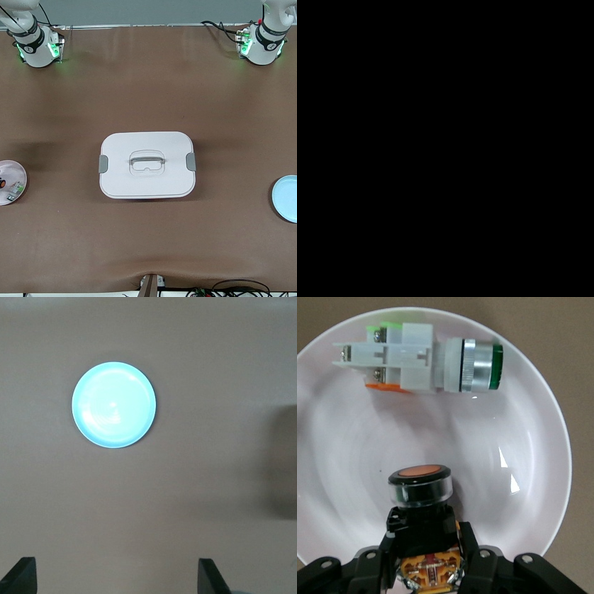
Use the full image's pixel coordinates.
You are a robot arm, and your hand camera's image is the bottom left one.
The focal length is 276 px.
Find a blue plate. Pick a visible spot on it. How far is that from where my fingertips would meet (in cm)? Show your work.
Where the fingertips would meet: at (116, 573), depth ≈ 16.4 cm
Blue plate: at (114, 405), depth ≈ 61.3 cm
Forward = object depth - fingertip depth = 61.3 - 16.4 = 44.9 cm
Right of the fingertips ≈ -3.3 cm
Down from the fingertips ≈ -20.7 cm
Total distance = √(forward² + right² + down²) = √(44.9² + (-3.3)² + (-20.7)²) = 49.6 cm
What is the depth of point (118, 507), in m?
0.645
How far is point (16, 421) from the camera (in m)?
0.638
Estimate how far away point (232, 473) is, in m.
0.618
